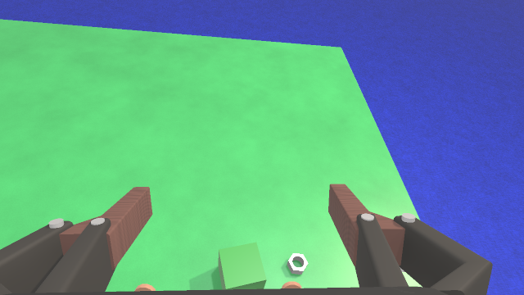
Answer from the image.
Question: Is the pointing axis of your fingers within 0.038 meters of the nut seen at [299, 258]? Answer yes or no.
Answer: no

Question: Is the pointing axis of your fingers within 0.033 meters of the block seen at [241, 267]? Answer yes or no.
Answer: no

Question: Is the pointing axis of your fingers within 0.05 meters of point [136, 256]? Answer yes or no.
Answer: no

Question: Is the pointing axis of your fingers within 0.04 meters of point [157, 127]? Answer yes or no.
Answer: no

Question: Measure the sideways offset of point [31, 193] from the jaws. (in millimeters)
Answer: 173 millimeters to the left

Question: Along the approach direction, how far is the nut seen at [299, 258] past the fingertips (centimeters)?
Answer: approximately 6.1 centimeters

